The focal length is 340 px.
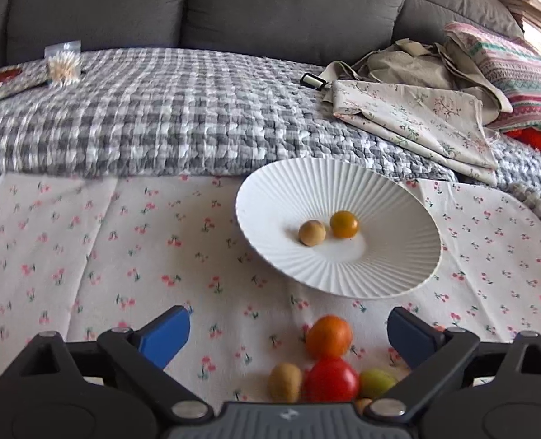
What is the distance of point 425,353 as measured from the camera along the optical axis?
0.10m

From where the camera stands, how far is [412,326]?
0.11 meters

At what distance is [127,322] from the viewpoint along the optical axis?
0.25m

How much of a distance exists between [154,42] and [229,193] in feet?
2.08

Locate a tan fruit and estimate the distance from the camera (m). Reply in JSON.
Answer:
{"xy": [285, 380], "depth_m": 0.210}

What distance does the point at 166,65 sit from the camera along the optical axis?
0.64m

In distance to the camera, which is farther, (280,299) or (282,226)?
(282,226)

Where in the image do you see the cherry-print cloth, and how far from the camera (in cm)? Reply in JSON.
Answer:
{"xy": [67, 253], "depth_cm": 29.7}

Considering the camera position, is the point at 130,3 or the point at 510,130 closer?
the point at 510,130

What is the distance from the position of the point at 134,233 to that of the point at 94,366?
26.5 cm

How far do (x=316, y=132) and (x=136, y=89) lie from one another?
0.28 meters

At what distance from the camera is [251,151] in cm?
42.5

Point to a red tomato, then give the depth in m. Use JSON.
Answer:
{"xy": [331, 380], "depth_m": 0.209}

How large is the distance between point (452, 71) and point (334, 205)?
1.786 feet

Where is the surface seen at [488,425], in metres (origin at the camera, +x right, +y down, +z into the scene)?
(0.041, 0.039, 0.045)

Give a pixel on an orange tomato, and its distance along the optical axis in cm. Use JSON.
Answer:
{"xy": [329, 337], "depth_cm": 23.5}

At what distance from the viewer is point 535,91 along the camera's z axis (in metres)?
0.54

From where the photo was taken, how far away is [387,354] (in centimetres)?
25.7

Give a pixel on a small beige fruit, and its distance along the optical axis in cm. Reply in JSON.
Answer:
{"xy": [312, 233], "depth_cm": 33.6}

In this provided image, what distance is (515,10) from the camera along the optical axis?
82.9 centimetres

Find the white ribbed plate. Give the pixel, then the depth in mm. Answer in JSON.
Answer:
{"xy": [293, 199], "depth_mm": 379}

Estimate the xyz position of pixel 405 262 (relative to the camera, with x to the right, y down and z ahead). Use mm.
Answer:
(133, 42, 312)

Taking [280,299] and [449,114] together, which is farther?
[449,114]
